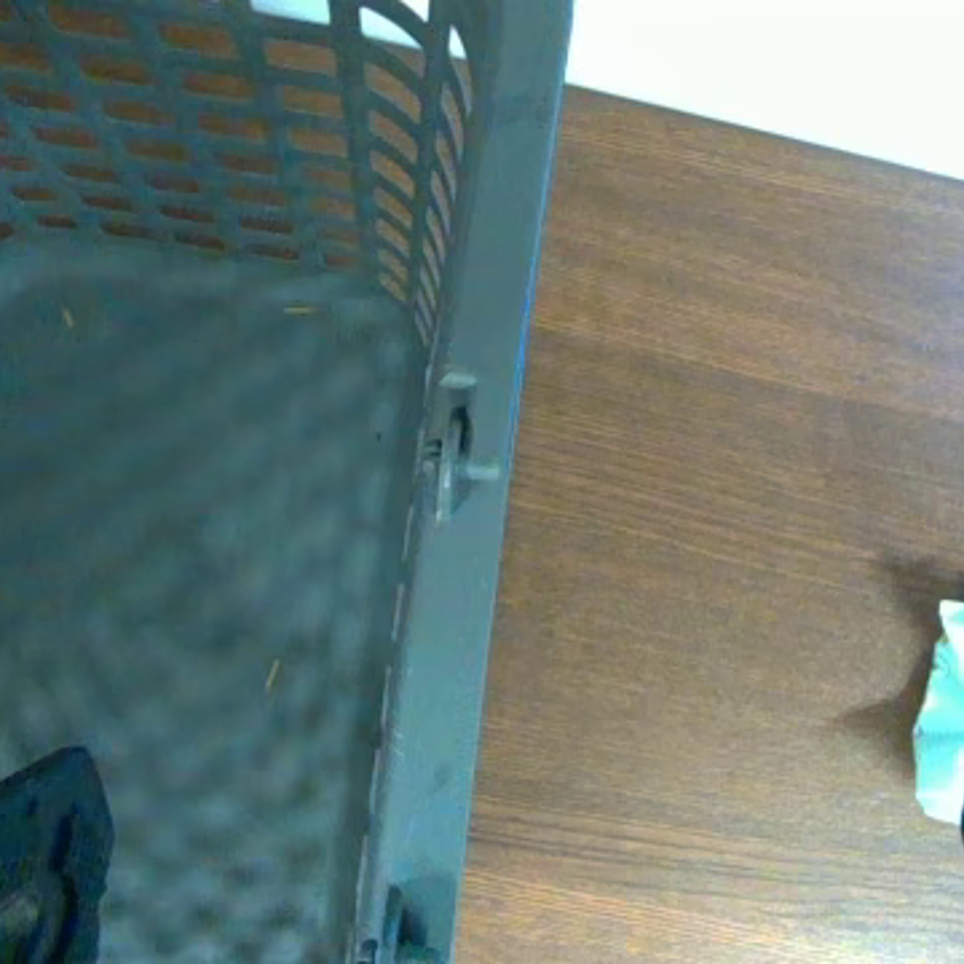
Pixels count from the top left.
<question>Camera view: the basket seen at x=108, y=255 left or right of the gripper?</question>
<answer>Left.</answer>
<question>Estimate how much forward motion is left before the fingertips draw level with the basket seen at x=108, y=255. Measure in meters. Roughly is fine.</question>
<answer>About 0.38 m, forward only.</answer>
